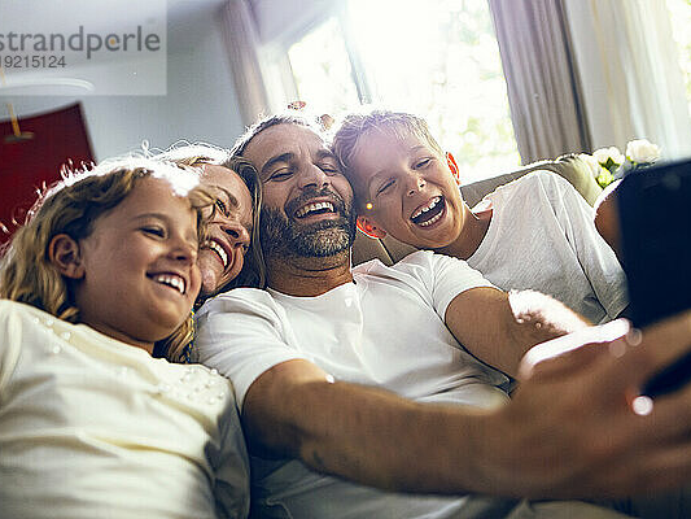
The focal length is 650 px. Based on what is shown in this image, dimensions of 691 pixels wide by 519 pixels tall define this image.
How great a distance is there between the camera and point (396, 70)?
4.84m

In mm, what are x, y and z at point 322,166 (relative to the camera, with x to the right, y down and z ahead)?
(-39, -156, 1089)

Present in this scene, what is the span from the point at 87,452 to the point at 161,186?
32 centimetres

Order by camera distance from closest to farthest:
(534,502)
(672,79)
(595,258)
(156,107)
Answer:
(534,502) < (595,258) < (672,79) < (156,107)

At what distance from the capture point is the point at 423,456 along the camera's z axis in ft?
1.58

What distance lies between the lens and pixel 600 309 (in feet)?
3.66

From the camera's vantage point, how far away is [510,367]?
2.93 feet

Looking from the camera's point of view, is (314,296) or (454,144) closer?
(314,296)

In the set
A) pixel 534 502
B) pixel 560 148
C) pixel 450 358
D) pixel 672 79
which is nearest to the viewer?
pixel 534 502

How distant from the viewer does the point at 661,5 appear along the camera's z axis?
2.86 meters

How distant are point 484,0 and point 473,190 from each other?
8.98 feet

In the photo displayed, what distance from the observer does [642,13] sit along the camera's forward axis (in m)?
2.88

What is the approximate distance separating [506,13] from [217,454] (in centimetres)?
338

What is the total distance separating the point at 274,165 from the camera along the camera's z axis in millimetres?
1087

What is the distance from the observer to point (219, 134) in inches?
251

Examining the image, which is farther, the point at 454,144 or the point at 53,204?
the point at 454,144

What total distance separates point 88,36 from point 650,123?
15.1ft

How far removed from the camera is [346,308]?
0.96 m

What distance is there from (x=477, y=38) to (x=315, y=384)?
155 inches

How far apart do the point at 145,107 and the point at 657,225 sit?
6.56 metres

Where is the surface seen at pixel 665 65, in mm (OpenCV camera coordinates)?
(1446, -875, 2891)

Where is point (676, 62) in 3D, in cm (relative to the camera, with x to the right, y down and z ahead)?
(148, -88, 287)

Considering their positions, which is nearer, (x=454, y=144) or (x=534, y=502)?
(x=534, y=502)
